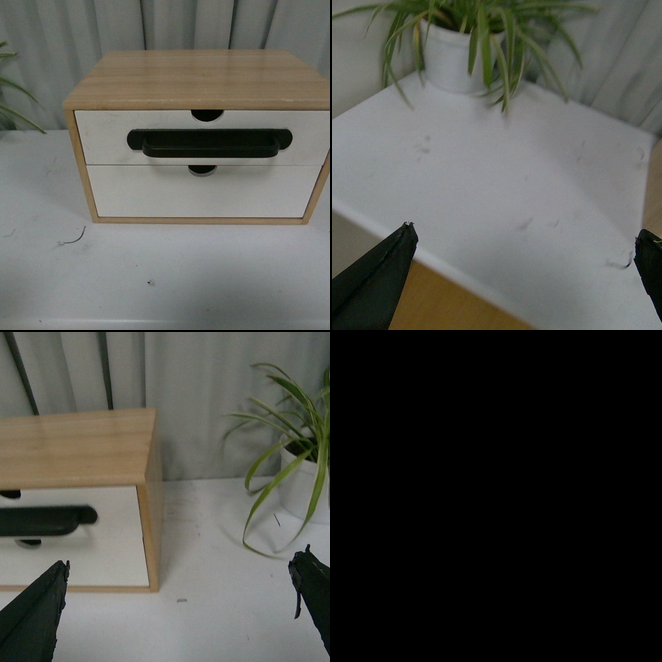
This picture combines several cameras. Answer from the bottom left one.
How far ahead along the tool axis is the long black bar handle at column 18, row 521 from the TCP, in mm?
197mm
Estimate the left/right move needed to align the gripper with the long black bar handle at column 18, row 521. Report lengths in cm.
left: 16.3cm
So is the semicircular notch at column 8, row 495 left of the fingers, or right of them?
left
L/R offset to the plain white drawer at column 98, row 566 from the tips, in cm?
left: 7.9cm
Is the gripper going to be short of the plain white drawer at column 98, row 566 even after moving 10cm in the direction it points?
yes
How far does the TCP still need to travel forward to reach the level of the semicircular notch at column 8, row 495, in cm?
22.1cm
